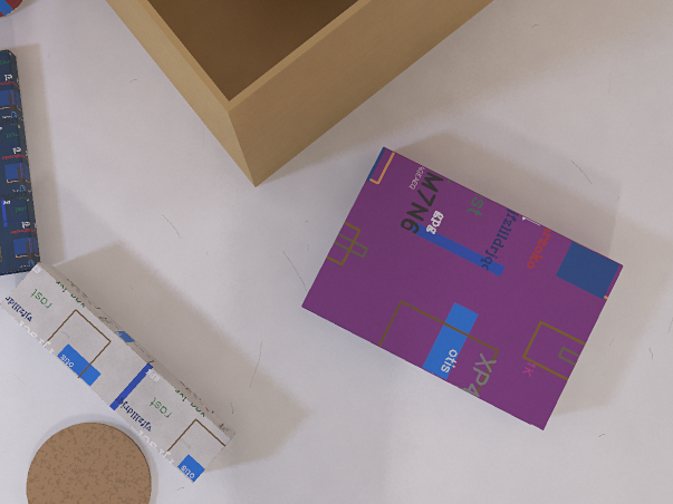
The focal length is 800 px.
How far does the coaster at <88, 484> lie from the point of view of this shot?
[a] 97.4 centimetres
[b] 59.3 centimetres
b
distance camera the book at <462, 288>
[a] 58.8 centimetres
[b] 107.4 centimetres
a
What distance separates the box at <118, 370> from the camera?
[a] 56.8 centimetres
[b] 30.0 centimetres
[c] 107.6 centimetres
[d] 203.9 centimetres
a
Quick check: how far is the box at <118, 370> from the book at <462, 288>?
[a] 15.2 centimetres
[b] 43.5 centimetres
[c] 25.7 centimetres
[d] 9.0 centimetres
c
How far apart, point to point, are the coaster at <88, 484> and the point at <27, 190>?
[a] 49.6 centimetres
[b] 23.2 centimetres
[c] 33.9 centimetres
b
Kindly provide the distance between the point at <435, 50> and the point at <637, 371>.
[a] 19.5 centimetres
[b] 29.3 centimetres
b
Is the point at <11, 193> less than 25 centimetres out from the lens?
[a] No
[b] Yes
a
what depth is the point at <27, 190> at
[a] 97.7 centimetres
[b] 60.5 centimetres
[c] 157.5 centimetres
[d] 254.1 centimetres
b
